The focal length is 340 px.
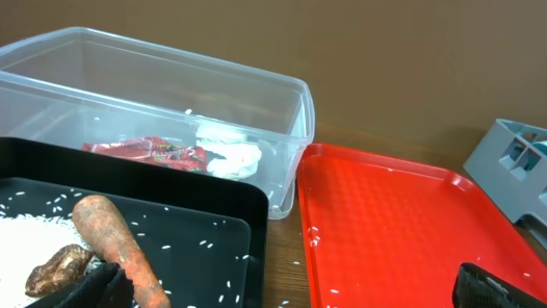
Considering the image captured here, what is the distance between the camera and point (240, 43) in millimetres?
564

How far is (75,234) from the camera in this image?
0.298 m

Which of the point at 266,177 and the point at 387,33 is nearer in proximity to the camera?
the point at 266,177

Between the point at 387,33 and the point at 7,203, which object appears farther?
the point at 387,33

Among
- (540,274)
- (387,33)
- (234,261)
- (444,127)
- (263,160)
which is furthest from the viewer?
(444,127)

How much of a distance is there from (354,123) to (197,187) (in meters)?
0.374

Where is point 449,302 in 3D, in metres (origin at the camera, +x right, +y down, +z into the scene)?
(0.175, 0.147, 0.319)

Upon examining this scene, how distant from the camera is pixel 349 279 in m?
0.319

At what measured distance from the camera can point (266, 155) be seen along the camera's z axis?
33.1 centimetres

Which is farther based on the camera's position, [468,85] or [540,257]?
[468,85]

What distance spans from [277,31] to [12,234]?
43.5cm

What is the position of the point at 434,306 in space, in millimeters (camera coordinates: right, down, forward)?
(154, 146, 310)

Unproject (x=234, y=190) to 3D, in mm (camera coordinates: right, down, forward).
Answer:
(-39, 38, 348)

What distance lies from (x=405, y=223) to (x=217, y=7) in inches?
16.63

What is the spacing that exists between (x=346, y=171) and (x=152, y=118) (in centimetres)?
28.7

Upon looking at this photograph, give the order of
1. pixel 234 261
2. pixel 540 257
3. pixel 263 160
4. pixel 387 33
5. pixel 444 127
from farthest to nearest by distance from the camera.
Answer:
pixel 444 127 > pixel 387 33 > pixel 540 257 > pixel 263 160 > pixel 234 261

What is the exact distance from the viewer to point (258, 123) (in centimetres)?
51.1

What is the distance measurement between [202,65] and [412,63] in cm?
35.1

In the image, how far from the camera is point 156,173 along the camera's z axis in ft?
1.126

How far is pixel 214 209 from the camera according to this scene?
1.162 ft

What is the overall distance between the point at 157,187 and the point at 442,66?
500 millimetres

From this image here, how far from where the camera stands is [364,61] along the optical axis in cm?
57.0

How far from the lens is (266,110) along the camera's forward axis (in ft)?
1.627
